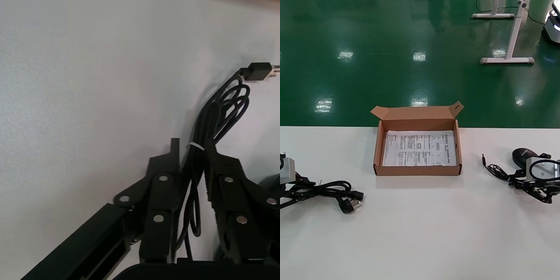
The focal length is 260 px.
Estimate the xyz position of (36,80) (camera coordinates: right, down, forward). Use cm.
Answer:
(-7.0, -4.1, 18.7)

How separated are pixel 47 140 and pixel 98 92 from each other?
1.91 inches

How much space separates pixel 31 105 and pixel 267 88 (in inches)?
7.66

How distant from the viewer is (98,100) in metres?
0.193

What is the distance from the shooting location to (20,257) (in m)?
0.178

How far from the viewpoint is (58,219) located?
18.3cm

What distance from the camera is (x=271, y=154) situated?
0.216 m

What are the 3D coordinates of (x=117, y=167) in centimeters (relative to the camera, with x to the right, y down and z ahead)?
(-1.6, 2.0, 19.2)

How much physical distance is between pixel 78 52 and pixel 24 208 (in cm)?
11.4

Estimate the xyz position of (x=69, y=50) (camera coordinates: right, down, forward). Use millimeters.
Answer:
(-50, -64, 192)

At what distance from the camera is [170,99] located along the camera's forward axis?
0.203 m

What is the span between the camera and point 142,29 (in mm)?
203

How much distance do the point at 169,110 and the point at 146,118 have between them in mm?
19

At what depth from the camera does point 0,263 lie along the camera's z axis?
0.577 feet

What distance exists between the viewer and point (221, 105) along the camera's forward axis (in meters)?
0.176

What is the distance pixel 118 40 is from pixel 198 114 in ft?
0.277

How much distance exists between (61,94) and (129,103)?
4.7cm

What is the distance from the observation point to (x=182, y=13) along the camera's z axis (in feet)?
0.688

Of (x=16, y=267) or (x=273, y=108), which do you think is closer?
(x=16, y=267)
